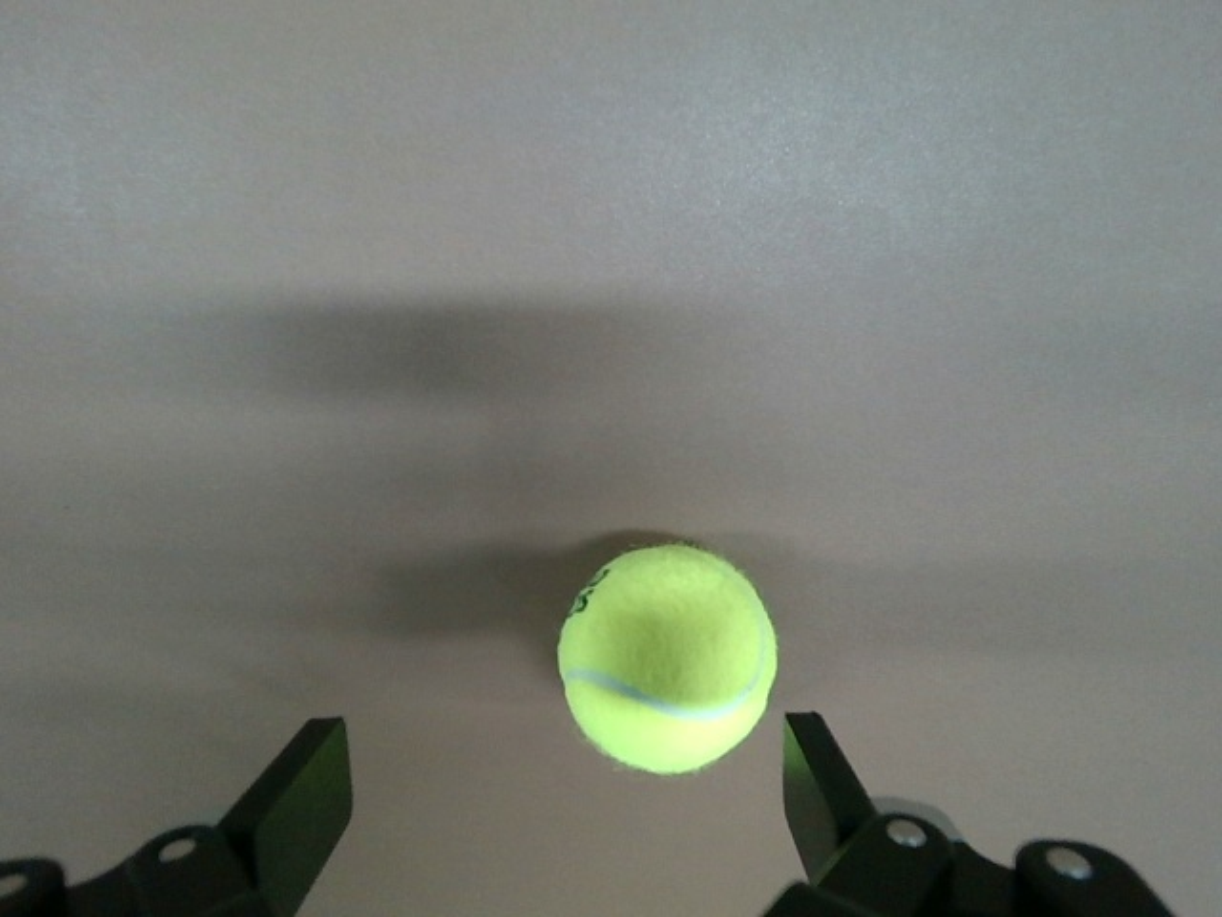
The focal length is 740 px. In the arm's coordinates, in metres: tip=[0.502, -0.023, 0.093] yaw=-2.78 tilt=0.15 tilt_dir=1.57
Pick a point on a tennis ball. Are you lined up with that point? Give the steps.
Tennis ball: pixel (667, 656)
Spot straight below the gripper: (587, 613)
Offset right in the image ≈ 0.023 m
Offset up in the image ≈ -0.007 m
Image right, in the arm's axes = (cos(yaw), sin(yaw)) = (cos(-2.78), sin(-2.78)) = (-0.935, -0.354)
Image up, in the arm's axes = (-sin(yaw), cos(yaw)) = (0.354, -0.935)
Move = offset right · image right + offset up · image up = 0.023 · (-0.935, -0.354) + (-0.007) · (0.354, -0.935) = (-0.024, -0.002) m
Goal = tip + move = (0.502, -0.023) + (-0.024, -0.002) = (0.478, -0.025) m
Distance to move = √((-0.024)² + (-0.002)²) = 0.024 m
Lined up (within 0.02 m)? 0.024 ≥ 0.02, so no
